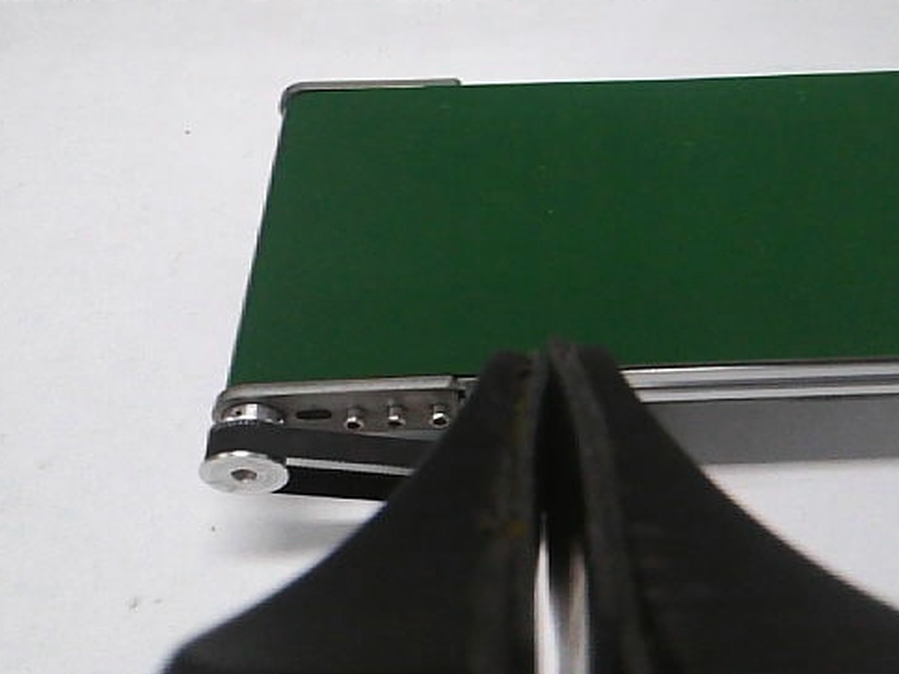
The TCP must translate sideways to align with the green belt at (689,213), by 6.2 centimeters right.
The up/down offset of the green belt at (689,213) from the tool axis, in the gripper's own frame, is 5.9 centimeters down.
